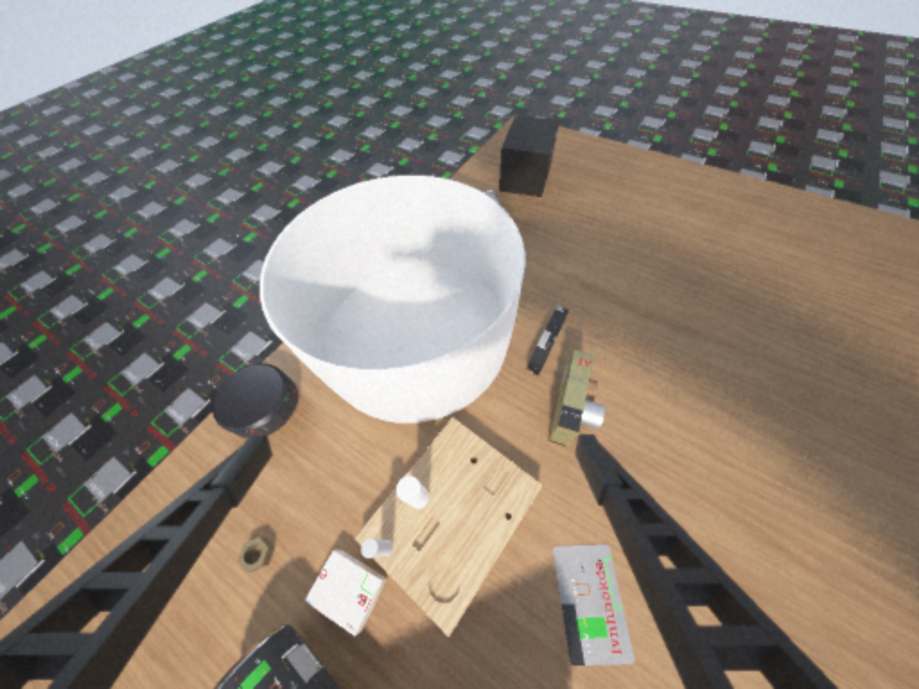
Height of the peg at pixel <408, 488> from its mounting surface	2.4in
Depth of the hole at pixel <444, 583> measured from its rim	0.2in
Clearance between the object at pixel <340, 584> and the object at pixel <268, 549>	2.2in
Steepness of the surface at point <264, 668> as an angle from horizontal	40°
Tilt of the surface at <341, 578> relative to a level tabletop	0°
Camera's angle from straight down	31°
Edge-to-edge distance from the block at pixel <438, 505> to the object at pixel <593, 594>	1.5in
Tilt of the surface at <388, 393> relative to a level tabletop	89°
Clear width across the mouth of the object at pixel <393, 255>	10.0in
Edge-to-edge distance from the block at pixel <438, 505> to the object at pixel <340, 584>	0.3in
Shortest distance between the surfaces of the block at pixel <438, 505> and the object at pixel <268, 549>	3.4in
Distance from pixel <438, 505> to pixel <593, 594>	6.3in
